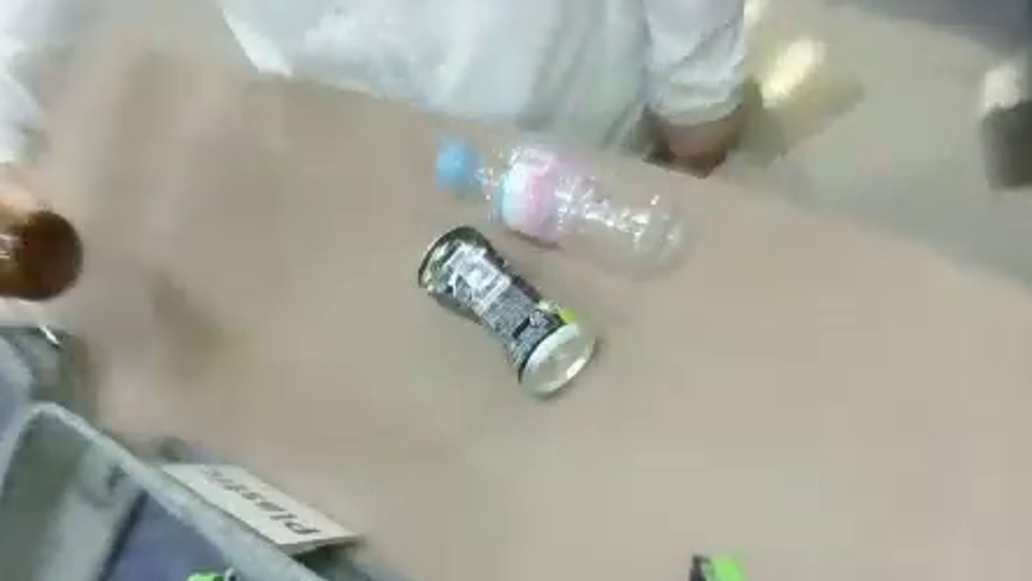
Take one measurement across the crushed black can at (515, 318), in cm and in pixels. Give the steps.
Real span ≈ 11.4 cm
Edges: (437, 242), (573, 375)
Span in the image = √((573 - 437)² + (375 - 242)²) = 190 px
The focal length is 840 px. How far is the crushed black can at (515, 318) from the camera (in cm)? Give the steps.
Depth = focal length · real span / span in the image = 840 · 11.4 / 190 = 50.4 cm
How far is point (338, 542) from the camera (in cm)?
47.2
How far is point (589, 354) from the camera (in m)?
0.480
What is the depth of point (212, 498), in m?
0.458
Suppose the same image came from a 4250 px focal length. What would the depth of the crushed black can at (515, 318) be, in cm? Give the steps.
Depth = focal length · real span / span in the image = 4250 · 11.4 / 190 = 255.0 cm
